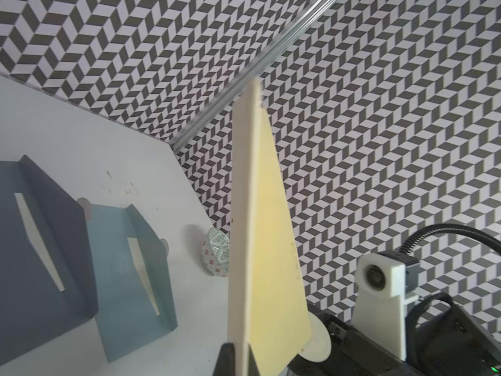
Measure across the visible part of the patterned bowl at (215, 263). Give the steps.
True span ~ 10.8 cm
Edge pixels: (213, 274), (216, 228)
Apparent span = sqrt((216 - 213)**2 + (274 - 228)**2) = 46 px
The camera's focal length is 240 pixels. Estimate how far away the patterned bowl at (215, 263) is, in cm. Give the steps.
Distance = focal length * true span / apparent span = 240 * 10.8 / 46 = 56.3 cm
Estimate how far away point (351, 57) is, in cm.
65.4
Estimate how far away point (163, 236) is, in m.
0.52
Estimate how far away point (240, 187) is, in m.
0.09
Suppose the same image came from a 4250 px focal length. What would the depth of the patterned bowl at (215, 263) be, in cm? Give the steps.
Distance = focal length * true span / apparent span = 4250 * 10.8 / 46 = 997.8 cm
